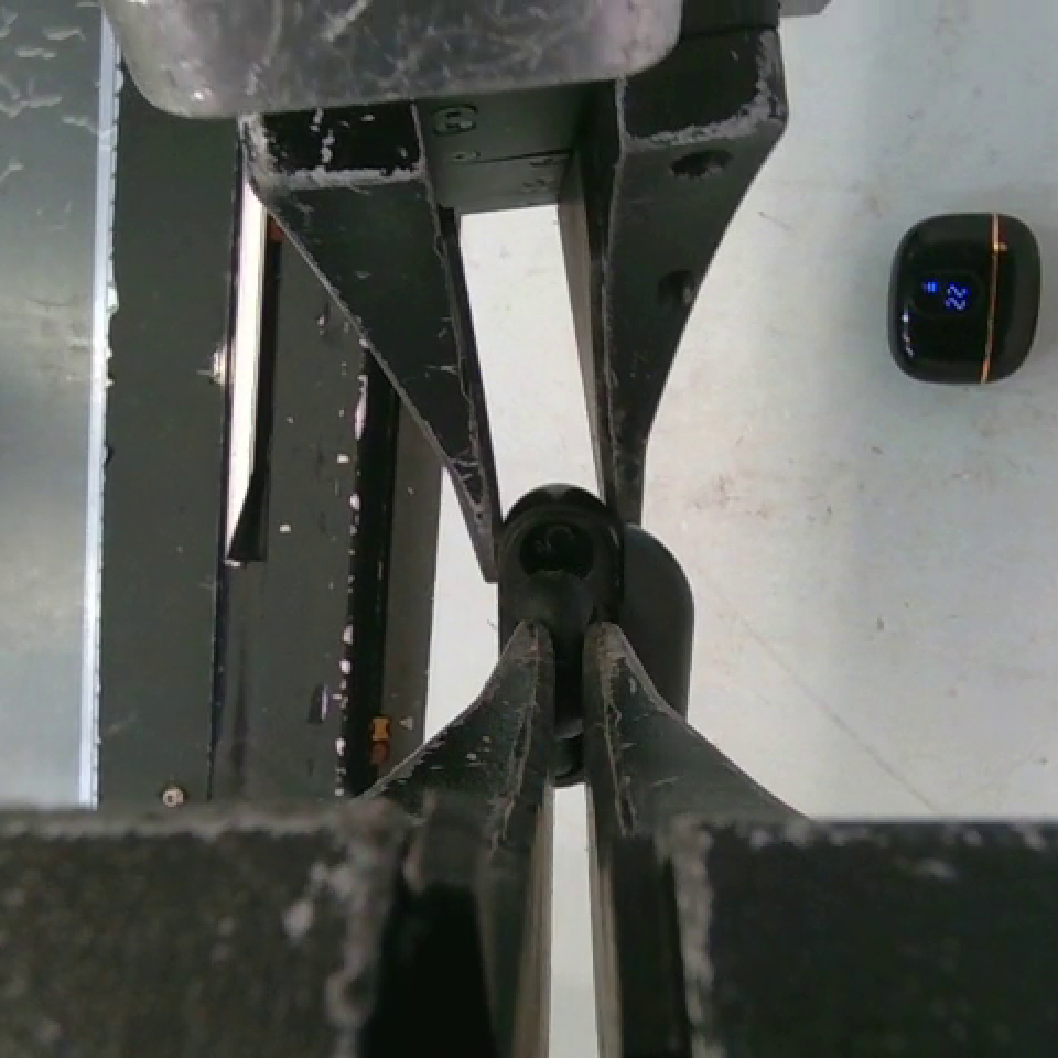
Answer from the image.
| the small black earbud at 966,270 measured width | 4.4 cm |
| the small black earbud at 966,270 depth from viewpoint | 29.2 cm |
